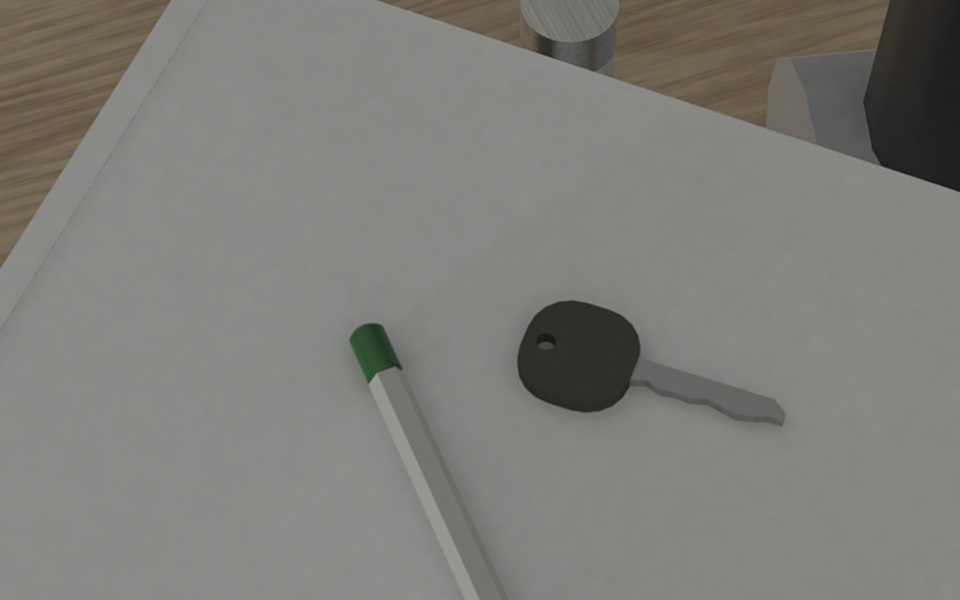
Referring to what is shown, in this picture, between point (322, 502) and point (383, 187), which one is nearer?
point (322, 502)

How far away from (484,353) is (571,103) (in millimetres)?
67

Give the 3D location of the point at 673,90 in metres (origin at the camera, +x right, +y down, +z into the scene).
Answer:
(0.144, -0.157, 1.977)

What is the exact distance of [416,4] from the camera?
79.67 inches

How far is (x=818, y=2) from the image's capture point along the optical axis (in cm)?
202.3

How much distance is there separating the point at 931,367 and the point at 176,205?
162 mm

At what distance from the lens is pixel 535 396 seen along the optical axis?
53.7cm

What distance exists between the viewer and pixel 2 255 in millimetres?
1897

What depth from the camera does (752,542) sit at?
519 millimetres

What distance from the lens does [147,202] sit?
56.5 centimetres

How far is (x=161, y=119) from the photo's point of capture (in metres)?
0.577

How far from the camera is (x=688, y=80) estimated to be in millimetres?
1982

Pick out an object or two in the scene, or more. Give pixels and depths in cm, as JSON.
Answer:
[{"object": "key", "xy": [614, 365], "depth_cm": 53.7}]

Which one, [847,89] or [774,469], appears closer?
[774,469]

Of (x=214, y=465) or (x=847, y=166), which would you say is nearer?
(x=214, y=465)

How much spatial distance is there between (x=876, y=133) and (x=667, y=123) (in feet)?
0.923

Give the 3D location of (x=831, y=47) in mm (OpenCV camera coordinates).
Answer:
(265, -191, 1998)

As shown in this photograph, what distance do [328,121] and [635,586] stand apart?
13.0 centimetres
